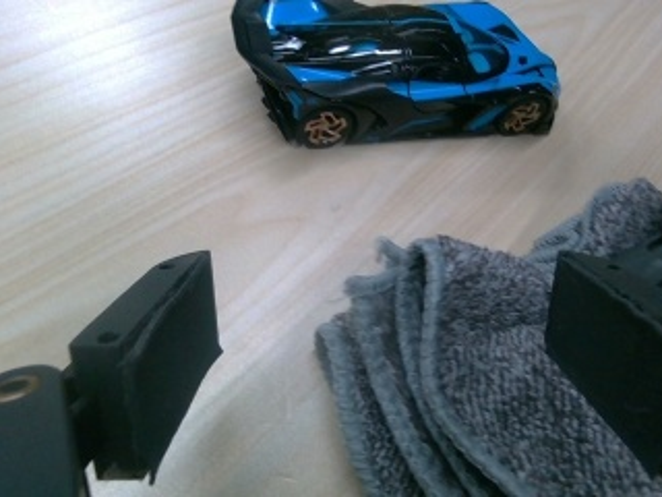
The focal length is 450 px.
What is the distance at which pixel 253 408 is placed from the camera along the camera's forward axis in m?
0.13

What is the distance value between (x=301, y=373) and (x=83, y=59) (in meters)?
0.16

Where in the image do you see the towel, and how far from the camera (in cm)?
(489, 330), 11.9 cm

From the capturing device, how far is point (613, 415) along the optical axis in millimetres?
70

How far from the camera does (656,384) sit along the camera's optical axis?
6.1cm

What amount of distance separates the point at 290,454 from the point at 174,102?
0.470 feet

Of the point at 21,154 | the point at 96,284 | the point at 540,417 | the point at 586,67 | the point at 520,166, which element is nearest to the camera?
the point at 540,417

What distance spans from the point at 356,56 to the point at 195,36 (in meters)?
0.09

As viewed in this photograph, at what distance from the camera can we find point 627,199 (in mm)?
140

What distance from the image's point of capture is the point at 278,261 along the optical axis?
0.15 meters

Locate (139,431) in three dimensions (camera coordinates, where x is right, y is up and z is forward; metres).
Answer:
(-0.027, -0.026, 0.064)

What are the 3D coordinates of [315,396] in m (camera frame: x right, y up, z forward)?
(-0.004, -0.044, 0.132)

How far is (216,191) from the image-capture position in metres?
0.17

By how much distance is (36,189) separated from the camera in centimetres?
15.5

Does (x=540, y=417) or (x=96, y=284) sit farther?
(x=96, y=284)

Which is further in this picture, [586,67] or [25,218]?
[586,67]

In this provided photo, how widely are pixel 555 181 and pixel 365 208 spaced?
0.296ft

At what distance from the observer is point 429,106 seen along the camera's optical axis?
0.18 metres
